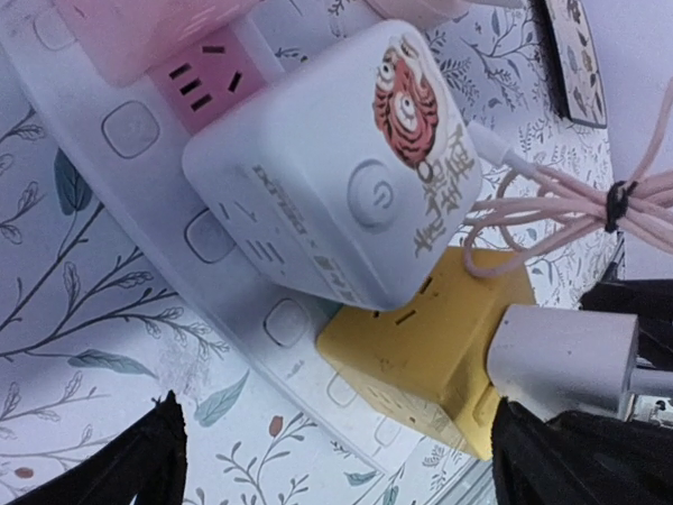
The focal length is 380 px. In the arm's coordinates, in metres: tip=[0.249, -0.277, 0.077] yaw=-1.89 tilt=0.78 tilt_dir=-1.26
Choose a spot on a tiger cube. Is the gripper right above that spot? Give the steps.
Tiger cube: at (330, 159)
Spot straight below the gripper: (230, 354)
Error right in the image: about -0.014 m (measured in the arm's xy plane; from this camera angle, the point appears right of the landing spot)
Error up in the image: about 0.066 m
Image right, in the arm's axes = (cos(yaw), sin(yaw)) = (cos(-1.89), sin(-1.89)) = (-0.314, -0.949)
Image up, in the arm's axes = (-sin(yaw), cos(yaw)) = (0.949, -0.314)
Move = error right * image right + error up * image up = -0.014 * (-0.314, -0.949) + 0.066 * (0.949, -0.314) = (0.067, -0.007) m
New position = tip + move = (0.249, -0.277) + (0.067, -0.007) = (0.316, -0.284) m
Length of the move = sqrt(0.067^2 + (-0.007)^2) = 0.067 m
Lined up (within 0.02 m)? 0.067 >= 0.02, so no
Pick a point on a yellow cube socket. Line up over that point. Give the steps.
Yellow cube socket: at (414, 351)
Spot straight below the gripper: (230, 354)
Error right in the image: about 0.031 m
Error up in the image: about 0.014 m
Image right, in the arm's axes = (cos(yaw), sin(yaw)) = (cos(-1.89), sin(-1.89)) = (-0.314, -0.949)
Image up, in the arm's axes = (-sin(yaw), cos(yaw)) = (0.949, -0.314)
Move = error right * image right + error up * image up = 0.031 * (-0.314, -0.949) + 0.014 * (0.949, -0.314) = (0.004, -0.034) m
New position = tip + move = (0.249, -0.277) + (0.004, -0.034) = (0.253, -0.311) m
Length of the move = sqrt(0.004^2 + (-0.034)^2) = 0.034 m
Lined up to begin with (within 0.02 m)? 0.034 >= 0.02, so no
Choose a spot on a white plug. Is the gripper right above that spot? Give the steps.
White plug: at (560, 357)
Spot straight below the gripper: (230, 354)
Error right in the image: about 0.047 m
Error up in the image: about 0.018 m
Image right, in the arm's axes = (cos(yaw), sin(yaw)) = (cos(-1.89), sin(-1.89)) = (-0.314, -0.949)
Image up, in the arm's axes = (-sin(yaw), cos(yaw)) = (0.949, -0.314)
Move = error right * image right + error up * image up = 0.047 * (-0.314, -0.949) + 0.018 * (0.949, -0.314) = (0.002, -0.050) m
New position = tip + move = (0.249, -0.277) + (0.002, -0.050) = (0.251, -0.327) m
Length of the move = sqrt(0.002^2 + (-0.050)^2) = 0.050 m
Lined up (within 0.02 m)? 0.050 >= 0.02, so no
